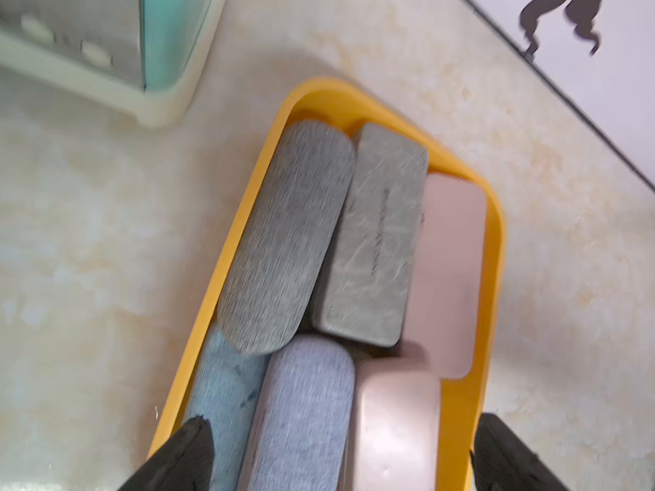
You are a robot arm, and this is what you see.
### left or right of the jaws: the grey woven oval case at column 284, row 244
left

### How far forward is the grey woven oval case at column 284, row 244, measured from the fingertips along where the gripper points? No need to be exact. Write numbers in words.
fourteen centimetres

